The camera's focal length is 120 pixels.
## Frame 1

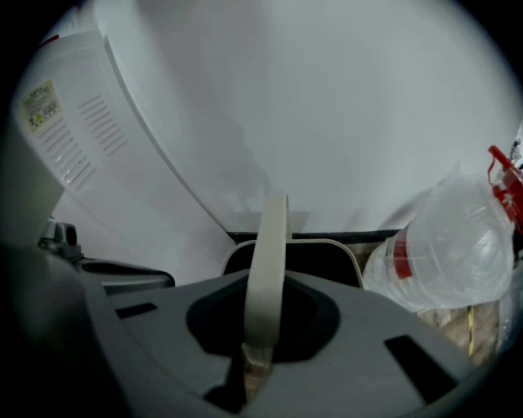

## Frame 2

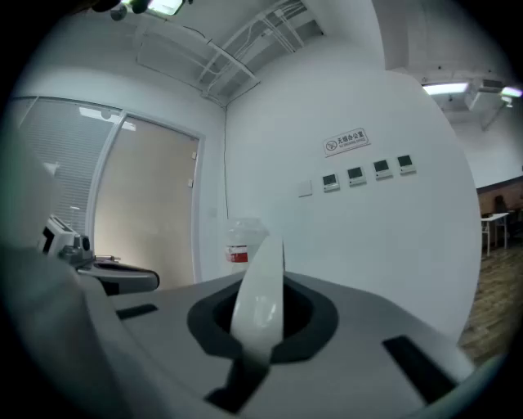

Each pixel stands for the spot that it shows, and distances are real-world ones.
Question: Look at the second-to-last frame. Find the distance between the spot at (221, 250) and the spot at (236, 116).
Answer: 45.6cm or so.

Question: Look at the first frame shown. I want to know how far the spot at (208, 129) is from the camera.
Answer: I'd estimate 19.3cm.

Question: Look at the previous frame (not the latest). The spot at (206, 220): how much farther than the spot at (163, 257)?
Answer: The gap is 16.3cm.

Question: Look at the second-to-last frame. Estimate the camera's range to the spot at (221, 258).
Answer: Roughly 46.4cm from the viewpoint.

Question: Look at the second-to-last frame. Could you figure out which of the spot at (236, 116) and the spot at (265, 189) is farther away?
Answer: I'd go with the spot at (265, 189).

